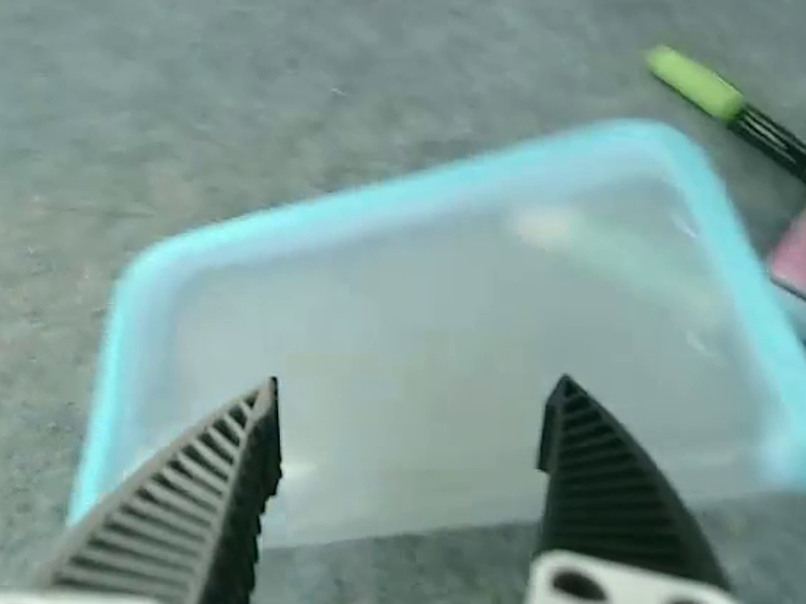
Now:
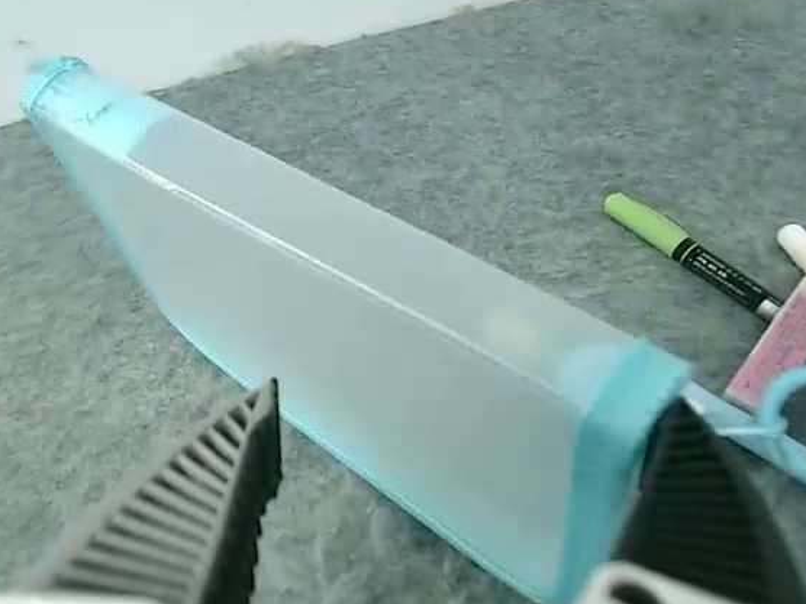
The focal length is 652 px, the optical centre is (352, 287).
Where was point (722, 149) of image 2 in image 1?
out of view
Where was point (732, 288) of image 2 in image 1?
[781, 154]
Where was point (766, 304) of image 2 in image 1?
out of view
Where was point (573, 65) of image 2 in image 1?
out of view
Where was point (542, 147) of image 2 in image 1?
out of view
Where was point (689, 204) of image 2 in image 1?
[742, 56]
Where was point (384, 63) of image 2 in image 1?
out of view
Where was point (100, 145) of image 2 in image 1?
moved
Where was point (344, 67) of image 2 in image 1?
out of view
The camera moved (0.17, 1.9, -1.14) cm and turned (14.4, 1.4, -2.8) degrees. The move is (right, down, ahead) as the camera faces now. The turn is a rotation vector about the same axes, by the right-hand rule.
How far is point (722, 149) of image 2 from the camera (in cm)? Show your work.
In image 1: out of view, so can't triangulate
Depth by eye ≈ 28.6 cm
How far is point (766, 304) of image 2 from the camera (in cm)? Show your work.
In image 1: out of view, so can't triangulate
Depth by eye ≈ 23.1 cm
